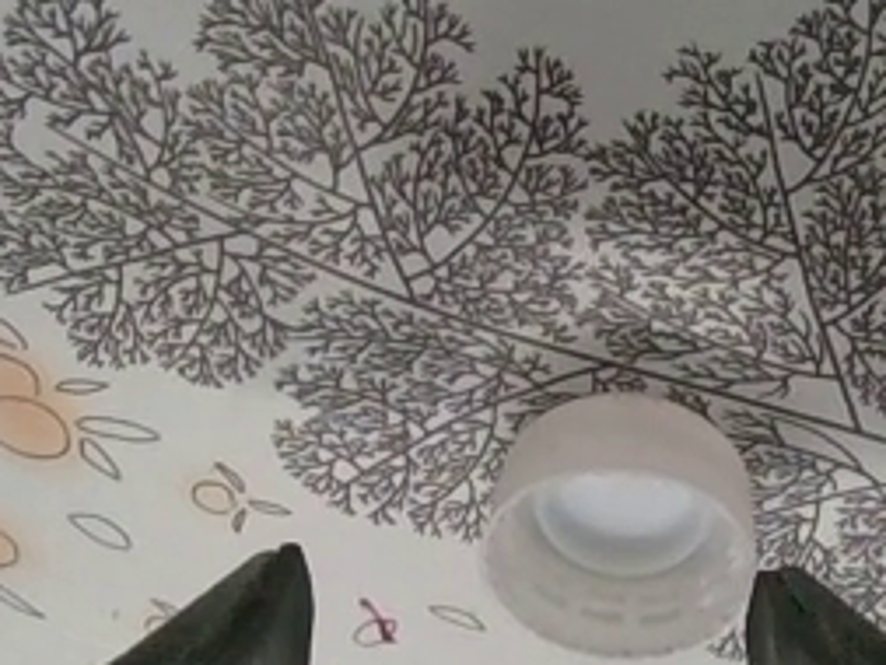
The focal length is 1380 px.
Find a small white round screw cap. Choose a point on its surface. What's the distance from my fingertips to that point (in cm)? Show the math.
Where the fingertips would meet: pixel (526, 588), depth ≈ 14.9 cm
Small white round screw cap: pixel (621, 523), depth ≈ 15.6 cm
Ahead = object depth − fingertip depth = 15.6 − 14.9 = 0.7 cm
Right of the fingertips ≈ 1.1 cm
Down from the fingertips ≈ -0.6 cm
Distance = √(ahead² + right² + down²) = √(0.7² + 1.1² + (-0.6)²) = 1.4 cm
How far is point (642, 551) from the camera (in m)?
0.16
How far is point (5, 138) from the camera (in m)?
0.14
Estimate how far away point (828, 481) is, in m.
0.16
